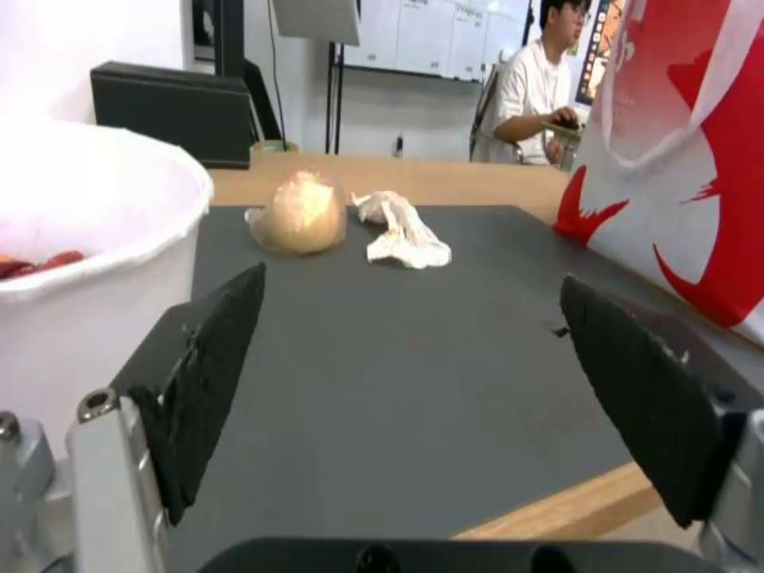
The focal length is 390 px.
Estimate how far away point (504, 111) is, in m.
2.080
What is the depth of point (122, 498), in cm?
6.1
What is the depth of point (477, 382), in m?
0.286
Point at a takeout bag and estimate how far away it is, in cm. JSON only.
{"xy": [664, 196], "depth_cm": 40.4}
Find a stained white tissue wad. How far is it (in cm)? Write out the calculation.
Position in the image: (407, 241)
Endpoints: (396, 193), (408, 266)
Apparent size = √((408 - 396)² + (266 - 193)²) = 74 px
Physical size ≈ 8.6 cm
Depth = focal length × physical size / apparent size = 390 × 8.6 / 74 = 45.3 cm
